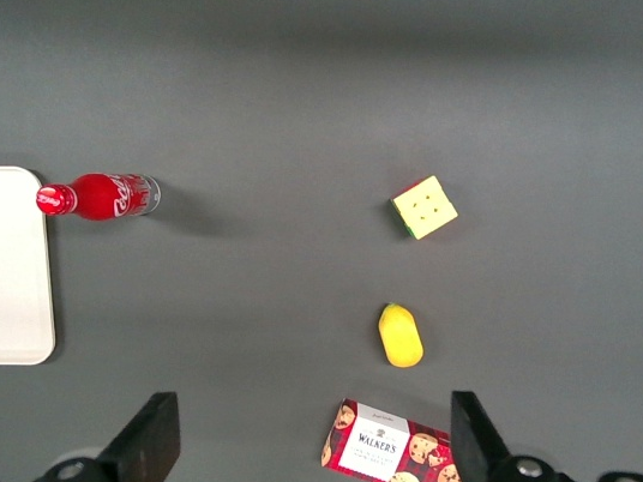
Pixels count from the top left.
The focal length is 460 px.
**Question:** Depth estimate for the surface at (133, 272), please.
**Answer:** About 0.616 m.

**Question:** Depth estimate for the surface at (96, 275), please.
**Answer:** About 0.619 m.

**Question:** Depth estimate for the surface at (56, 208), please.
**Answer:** About 0.405 m.

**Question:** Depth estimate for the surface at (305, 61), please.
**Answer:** About 0.575 m.

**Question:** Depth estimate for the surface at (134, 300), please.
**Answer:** About 0.621 m.

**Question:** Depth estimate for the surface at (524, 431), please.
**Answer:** About 0.624 m.

